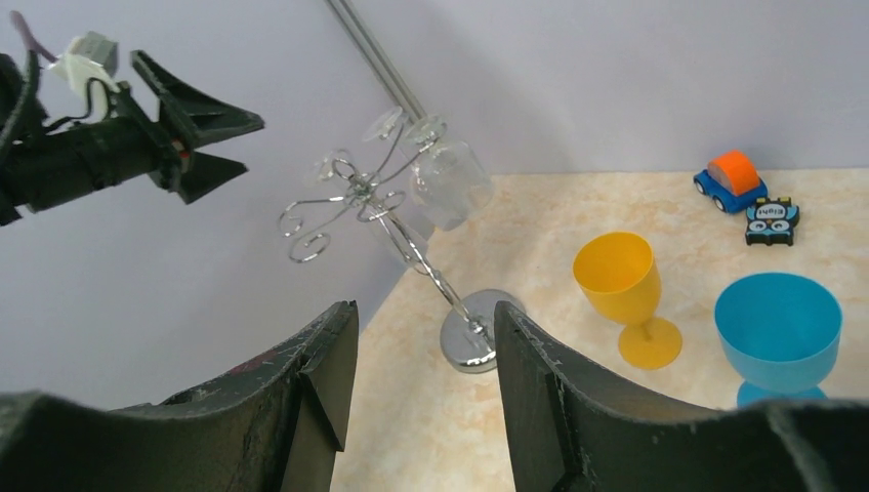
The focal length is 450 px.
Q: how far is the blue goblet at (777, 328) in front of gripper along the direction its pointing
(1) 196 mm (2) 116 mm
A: 2
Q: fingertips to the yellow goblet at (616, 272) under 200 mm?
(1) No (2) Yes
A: 1
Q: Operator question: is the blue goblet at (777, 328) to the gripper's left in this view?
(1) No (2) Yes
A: 1
